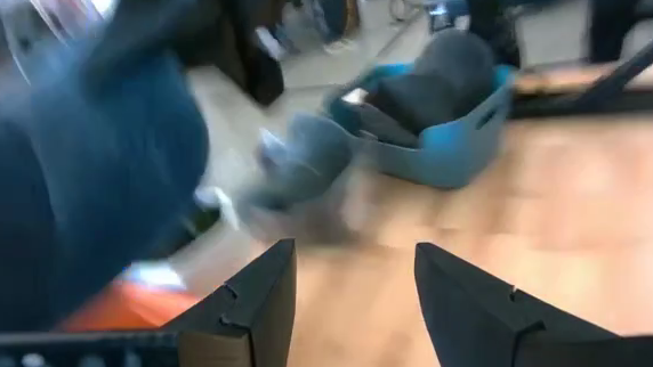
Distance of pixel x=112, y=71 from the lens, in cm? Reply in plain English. Its depth is about 17.5 cm.
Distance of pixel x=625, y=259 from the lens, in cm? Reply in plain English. Its depth is about 37.5 cm.
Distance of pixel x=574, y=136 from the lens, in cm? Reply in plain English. Its depth is about 55.5 cm.
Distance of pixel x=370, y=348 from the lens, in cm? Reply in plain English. Its depth is about 38.1 cm.
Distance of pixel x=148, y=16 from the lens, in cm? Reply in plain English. Its depth is about 17.3 cm.
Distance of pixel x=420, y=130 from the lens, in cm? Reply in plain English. Its depth is about 52.9 cm.
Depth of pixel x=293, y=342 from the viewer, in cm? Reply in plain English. I'd say 41.5 cm.
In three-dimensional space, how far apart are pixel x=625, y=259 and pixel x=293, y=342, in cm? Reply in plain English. Estimated: 36.2 cm.
